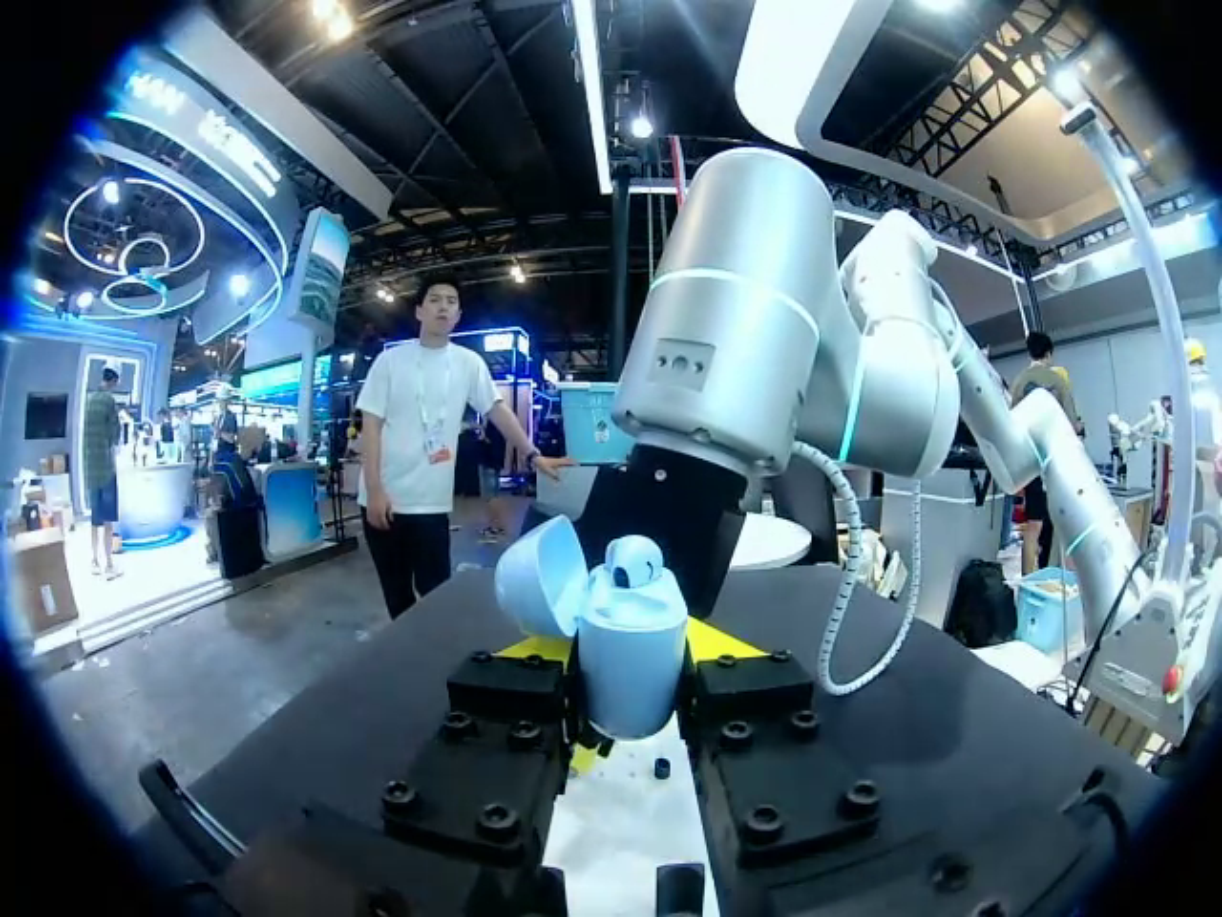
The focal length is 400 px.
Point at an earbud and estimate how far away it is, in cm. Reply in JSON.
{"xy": [634, 558], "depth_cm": 9.7}
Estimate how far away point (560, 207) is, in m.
4.69
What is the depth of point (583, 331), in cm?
577.7
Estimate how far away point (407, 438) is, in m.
1.11
